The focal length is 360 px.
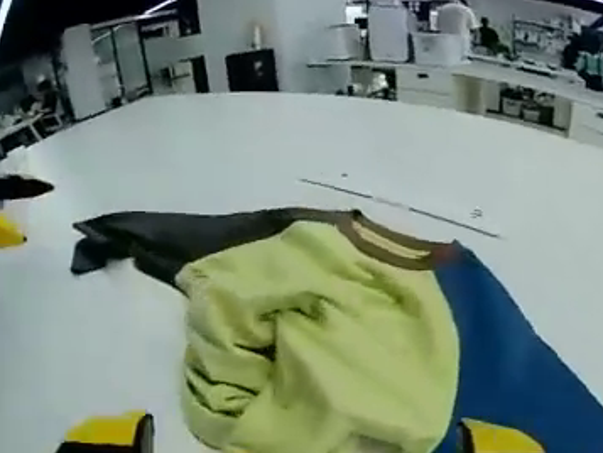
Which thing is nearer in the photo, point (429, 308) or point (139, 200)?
point (429, 308)

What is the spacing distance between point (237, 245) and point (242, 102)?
942 millimetres

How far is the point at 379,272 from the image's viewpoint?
0.31 m

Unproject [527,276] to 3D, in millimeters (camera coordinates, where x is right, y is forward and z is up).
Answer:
(227, 303, -45)

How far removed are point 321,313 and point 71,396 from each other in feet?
0.69

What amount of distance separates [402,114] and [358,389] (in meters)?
0.82

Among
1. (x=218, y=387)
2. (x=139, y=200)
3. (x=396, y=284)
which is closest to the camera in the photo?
(x=218, y=387)

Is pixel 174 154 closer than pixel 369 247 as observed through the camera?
No

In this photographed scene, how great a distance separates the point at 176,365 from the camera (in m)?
0.24

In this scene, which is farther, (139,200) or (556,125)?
(556,125)

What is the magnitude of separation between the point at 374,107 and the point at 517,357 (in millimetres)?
858

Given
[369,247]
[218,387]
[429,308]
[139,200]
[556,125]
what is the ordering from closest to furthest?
[218,387] < [429,308] < [369,247] < [139,200] < [556,125]

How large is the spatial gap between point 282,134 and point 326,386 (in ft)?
2.13

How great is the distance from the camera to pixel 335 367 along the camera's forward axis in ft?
0.64

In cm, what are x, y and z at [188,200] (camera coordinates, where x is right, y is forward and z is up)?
(-16.6, 50.8, 4.0)

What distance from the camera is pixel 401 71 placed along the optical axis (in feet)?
6.96

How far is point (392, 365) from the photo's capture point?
0.734 feet

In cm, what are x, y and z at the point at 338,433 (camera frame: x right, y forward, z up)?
(2.1, 17.0, -11.2)

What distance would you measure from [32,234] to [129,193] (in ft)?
0.62

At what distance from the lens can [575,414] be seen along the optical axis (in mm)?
168

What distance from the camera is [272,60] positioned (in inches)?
99.85

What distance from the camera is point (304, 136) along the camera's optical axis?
0.74 metres

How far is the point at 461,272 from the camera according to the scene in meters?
0.30
